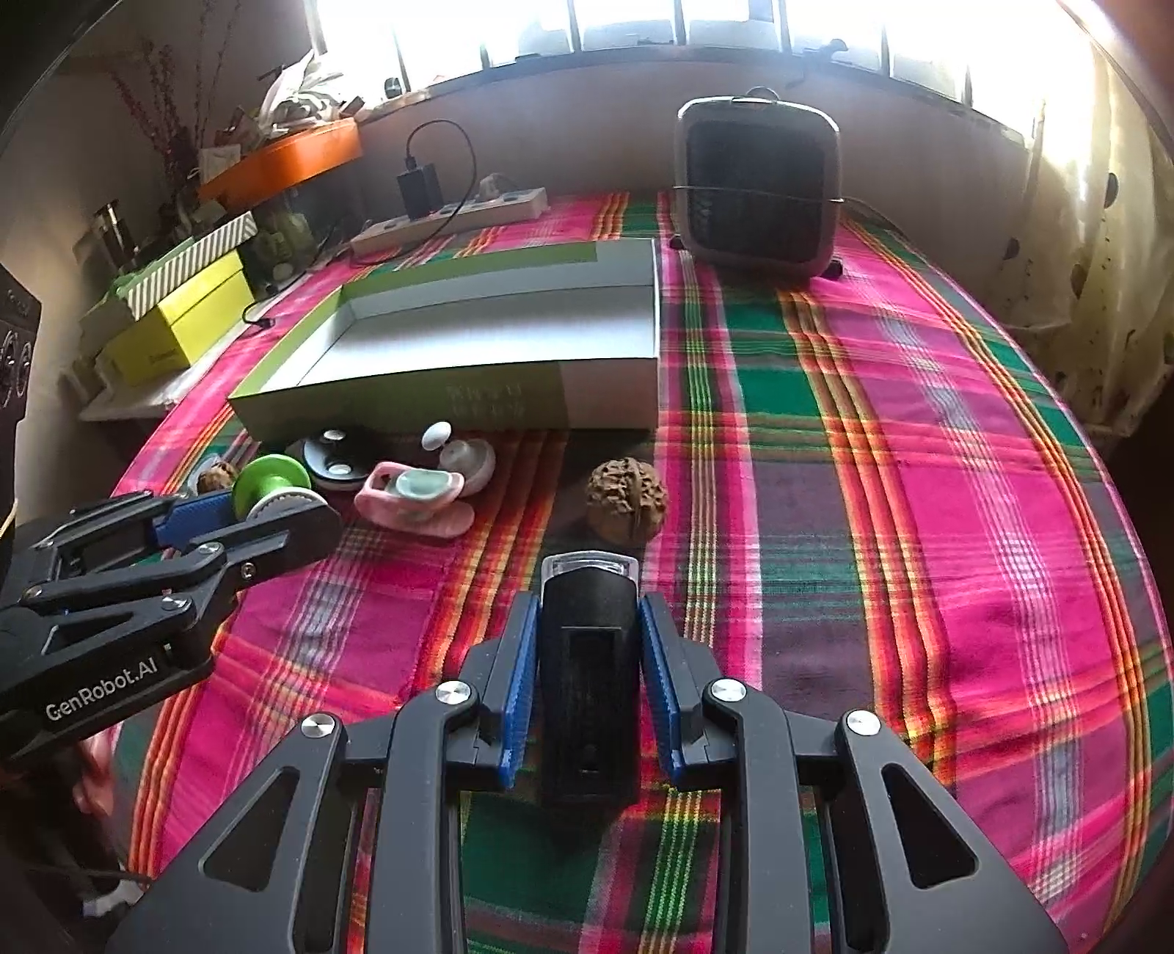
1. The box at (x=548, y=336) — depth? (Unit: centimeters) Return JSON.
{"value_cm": 24.8}
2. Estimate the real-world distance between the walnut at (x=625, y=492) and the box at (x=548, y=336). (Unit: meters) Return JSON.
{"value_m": 0.143}
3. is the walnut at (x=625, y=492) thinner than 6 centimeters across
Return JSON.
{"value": true}
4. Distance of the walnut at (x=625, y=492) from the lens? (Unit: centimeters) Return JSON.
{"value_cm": 14.1}
